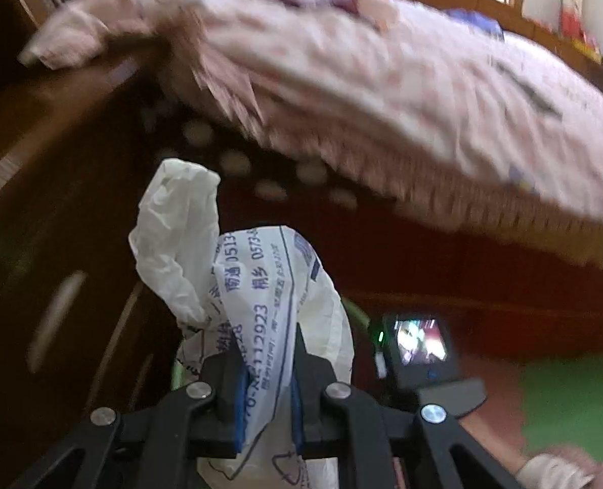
What is the depth value of the crumpled plastic bag at x=260, y=310?
About 93 mm.

Distance of the crumpled plastic bag at x=260, y=310 relative to the bed at x=377, y=72?
Around 270 mm, point to point.

For the spot at pixel x=267, y=350 and the bed at x=377, y=72, whose distance to the camera is larger?
That's the bed at x=377, y=72.

i need the depth for the spot at pixel x=195, y=28
Around 209 mm.

Give the depth of the spot at pixel x=230, y=289 relative to the camera.
I'd say 96 mm.

how far apart the spot at pixel x=195, y=28 and the spot at pixel x=463, y=294
I'd say 491 mm.

